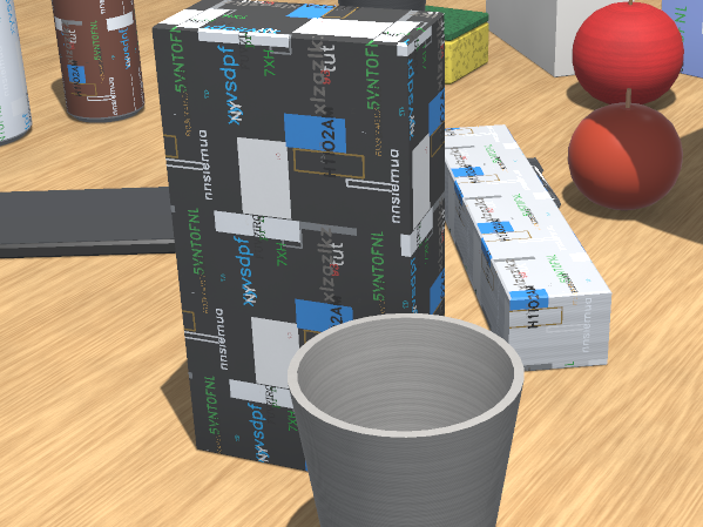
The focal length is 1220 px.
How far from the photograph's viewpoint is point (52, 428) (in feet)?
1.60

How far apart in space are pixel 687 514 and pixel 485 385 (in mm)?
96

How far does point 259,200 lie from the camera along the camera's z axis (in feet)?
1.35

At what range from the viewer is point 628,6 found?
30.91 inches

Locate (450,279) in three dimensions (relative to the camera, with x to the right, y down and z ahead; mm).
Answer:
(48, 8, 593)

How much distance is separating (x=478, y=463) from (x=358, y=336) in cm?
6.6

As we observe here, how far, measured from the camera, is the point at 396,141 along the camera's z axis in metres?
0.38

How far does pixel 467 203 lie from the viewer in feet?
1.93

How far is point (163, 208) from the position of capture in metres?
0.66

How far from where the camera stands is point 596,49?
77.8cm

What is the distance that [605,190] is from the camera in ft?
2.09

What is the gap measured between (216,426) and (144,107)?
427mm

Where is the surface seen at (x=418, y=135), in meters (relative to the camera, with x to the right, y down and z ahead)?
(0.021, -0.041, 0.391)
